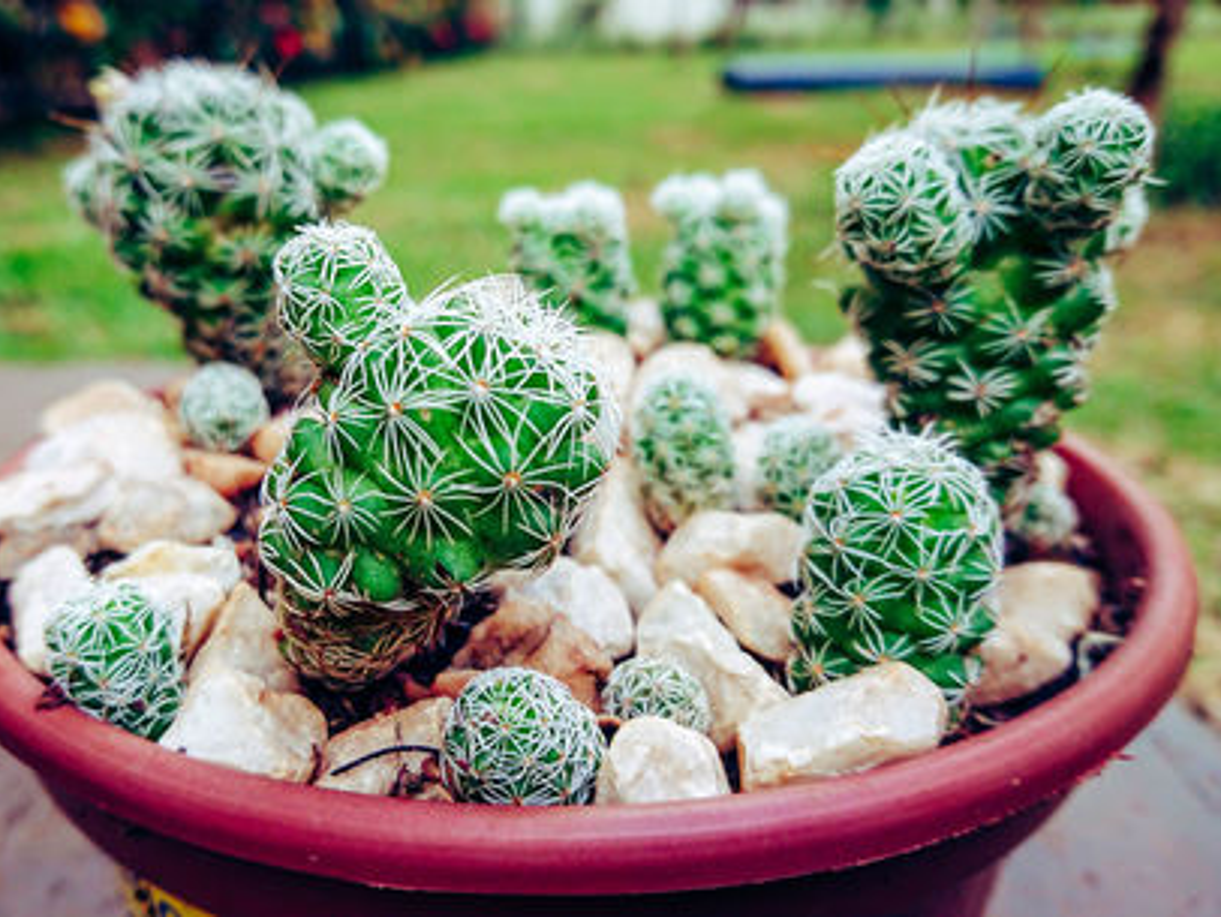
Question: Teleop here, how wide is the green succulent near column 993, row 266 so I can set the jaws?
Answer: 54mm

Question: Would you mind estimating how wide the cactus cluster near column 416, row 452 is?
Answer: 44mm

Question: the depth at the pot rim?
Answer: 229mm

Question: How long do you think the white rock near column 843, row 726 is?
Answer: 35mm

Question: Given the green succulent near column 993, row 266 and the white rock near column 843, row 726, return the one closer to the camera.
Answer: the white rock

